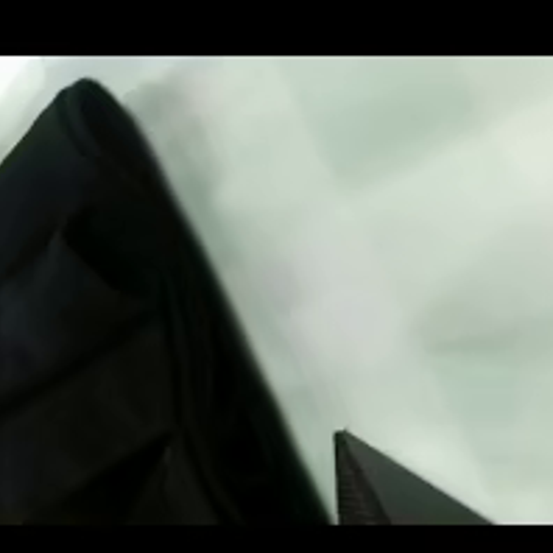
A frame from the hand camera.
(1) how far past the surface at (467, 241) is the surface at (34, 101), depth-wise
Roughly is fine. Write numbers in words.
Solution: Eight centimetres
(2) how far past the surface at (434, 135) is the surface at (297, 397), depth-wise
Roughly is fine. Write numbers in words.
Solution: Five centimetres
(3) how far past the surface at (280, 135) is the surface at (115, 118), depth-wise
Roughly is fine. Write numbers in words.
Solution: Three centimetres
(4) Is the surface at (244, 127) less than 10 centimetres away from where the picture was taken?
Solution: No
